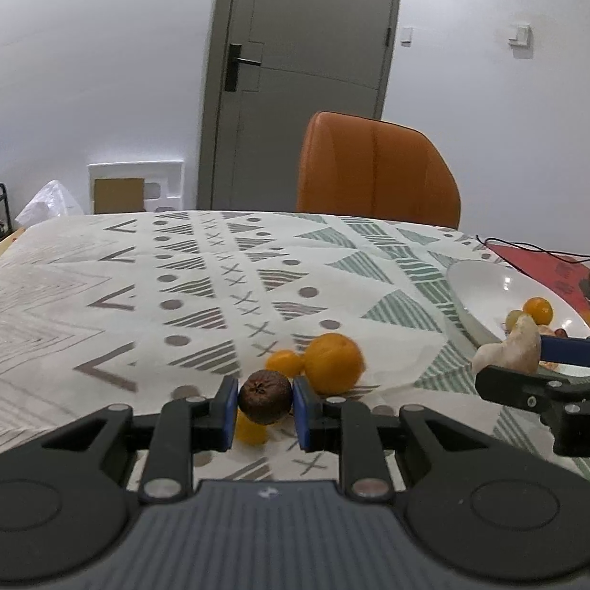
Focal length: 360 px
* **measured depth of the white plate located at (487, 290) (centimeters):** 37
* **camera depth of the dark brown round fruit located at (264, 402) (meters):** 0.13
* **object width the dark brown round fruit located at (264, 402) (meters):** 0.02
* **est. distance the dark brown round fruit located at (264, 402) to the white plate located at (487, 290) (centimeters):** 36
